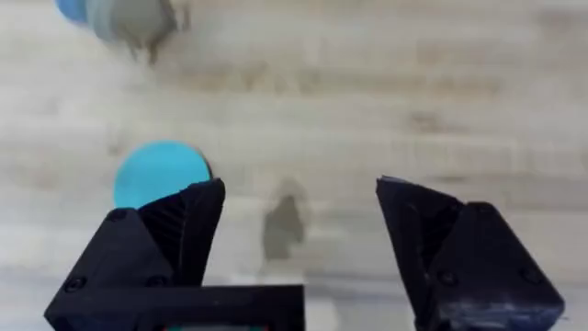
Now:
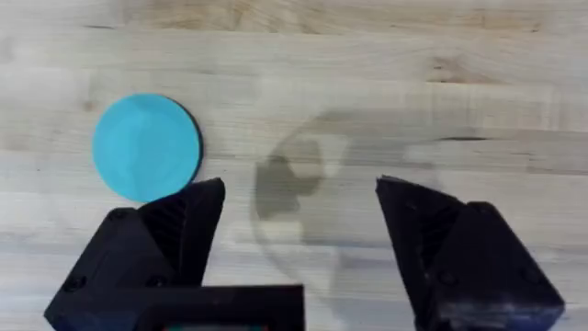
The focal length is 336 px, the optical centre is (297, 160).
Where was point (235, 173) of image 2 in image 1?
[243, 211]
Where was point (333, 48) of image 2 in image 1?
[328, 105]
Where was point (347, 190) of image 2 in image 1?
[344, 227]
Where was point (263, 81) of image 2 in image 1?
[269, 131]
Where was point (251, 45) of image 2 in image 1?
[260, 102]
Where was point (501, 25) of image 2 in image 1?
[465, 88]
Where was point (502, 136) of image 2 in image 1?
[478, 177]
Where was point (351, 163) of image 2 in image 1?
[347, 201]
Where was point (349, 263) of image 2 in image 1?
[348, 299]
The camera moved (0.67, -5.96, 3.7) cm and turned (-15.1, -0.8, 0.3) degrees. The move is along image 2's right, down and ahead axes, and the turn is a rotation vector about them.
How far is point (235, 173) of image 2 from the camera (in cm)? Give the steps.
Match in image 1: (243, 211)
Lens distortion: small
Without the rotation = (243, 211) rotated by (15.1, 0.8, -0.3) degrees = (248, 122)
Parallax in y = 122 - 173 = -51 px
Pixels from centre = 122 - 160 = -38 px
Depth = (focal length · move down - pixels from centre · move ahead) / parallax = (336 · (-5.96) - (-38) · 3.7) / (-51) = (-2002.56 - (-140.6)) / (-51) = -1861.96 / (-51) = 36.5 cm
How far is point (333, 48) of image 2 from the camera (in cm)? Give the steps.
Match in image 1: (328, 105)
Lens distortion: small
Without the rotation = (328, 105) rotated by (15.1, 0.8, -0.3) degrees = (335, 7)
Parallax in y = 7 - 48 = -41 px
Pixels from centre = 7 - 160 = -153 px
Depth = (focal length · move down - pixels from centre · move ahead) / parallax = (336 · (-5.96) - (-153) · 3.7) / (-41) = (-2002.56 - (-566.1)) / (-41) = -1436.46 / (-41) = 35.0 cm
